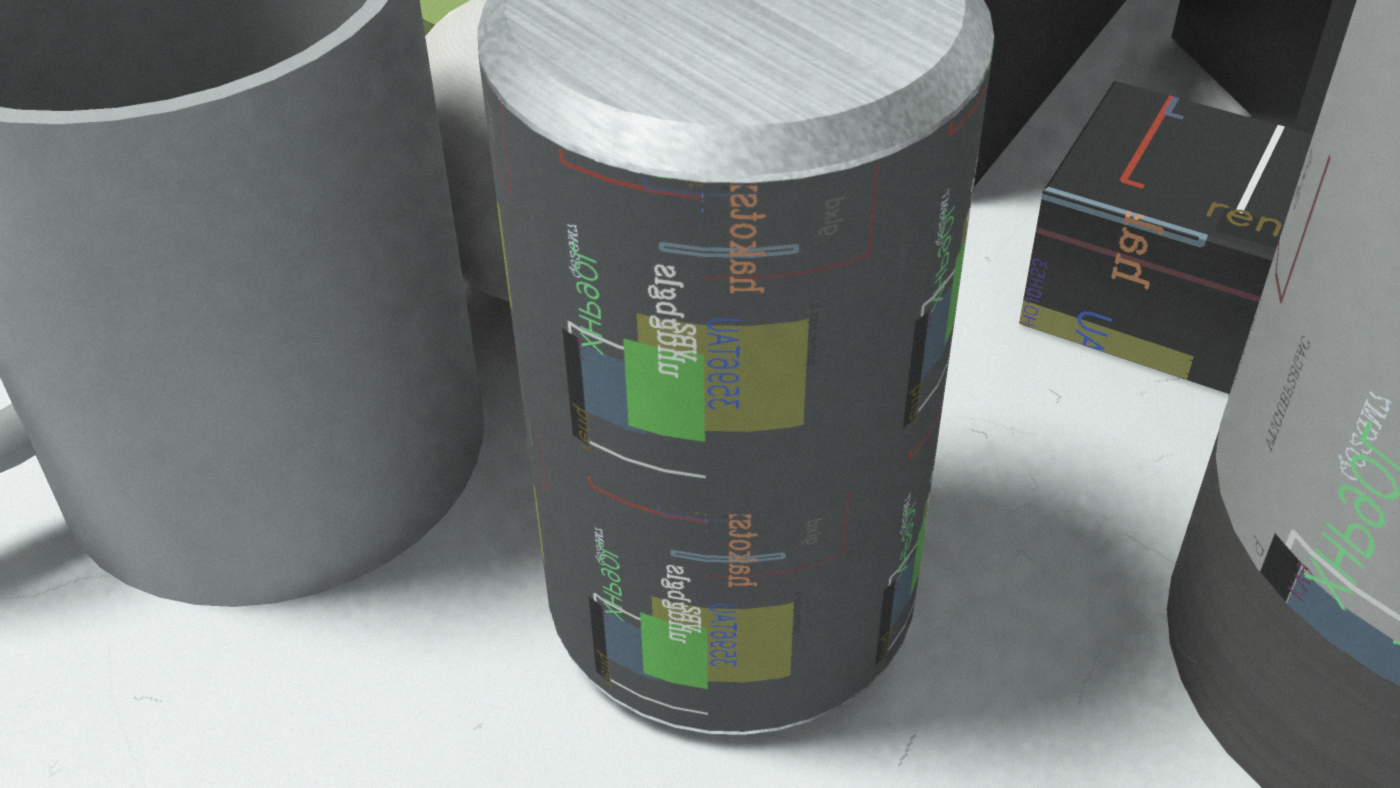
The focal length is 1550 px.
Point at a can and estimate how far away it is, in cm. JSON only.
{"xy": [733, 328], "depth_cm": 19.3}
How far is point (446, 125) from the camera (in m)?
0.295
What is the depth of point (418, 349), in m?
0.267
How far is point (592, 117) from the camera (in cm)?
18.0
